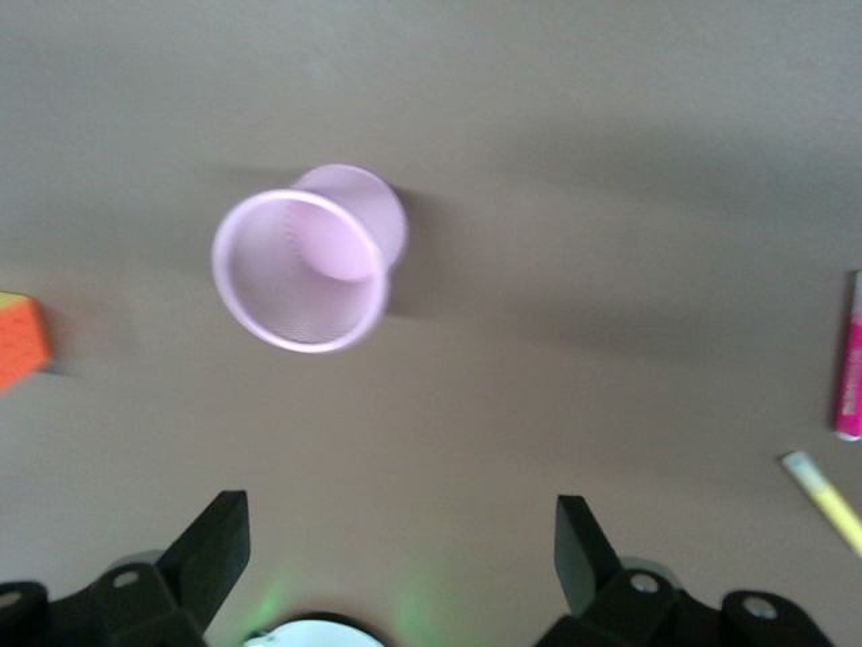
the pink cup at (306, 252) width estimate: 9 cm
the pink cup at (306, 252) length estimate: 12 cm
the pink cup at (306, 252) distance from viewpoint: 36 cm
